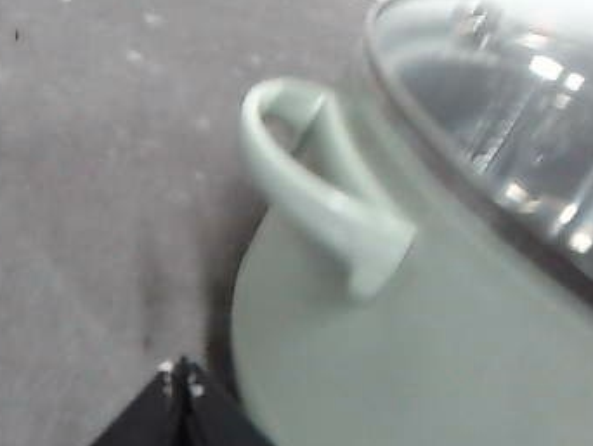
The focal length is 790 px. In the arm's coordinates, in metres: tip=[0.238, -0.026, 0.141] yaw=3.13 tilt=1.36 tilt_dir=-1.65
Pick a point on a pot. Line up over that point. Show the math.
Pot: at (477, 292)
Spot straight below the gripper: below the picture
Error right in the picture ≈ 0.075 m
Error up in the picture ≈ 0.065 m
Picture right, in the arm's axes = (cos(yaw), sin(yaw)) = (cos(3.13), sin(3.13)) = (-1.000, 0.012)
Picture up, in the arm's axes = (-sin(yaw), cos(yaw)) = (-0.012, -1.000)
Move = error right * picture right + error up * picture up = 0.075 * (-1.000, 0.012) + 0.065 * (-0.012, -1.000) = (-0.076, -0.064) m
Goal = tip + move = (0.238, -0.026) + (-0.076, -0.064) = (0.162, -0.090) m
Distance to move = sqrt((-0.076)^2 + (-0.064)^2) = 0.099 m
Lined up to begin with (within 0.02 m)? 0.099 >= 0.02, so no
